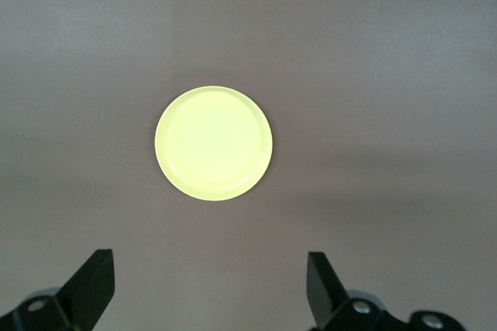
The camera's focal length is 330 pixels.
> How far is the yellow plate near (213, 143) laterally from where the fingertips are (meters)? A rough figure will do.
left by 0.02 m
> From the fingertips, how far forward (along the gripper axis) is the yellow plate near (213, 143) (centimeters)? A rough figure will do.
37 cm
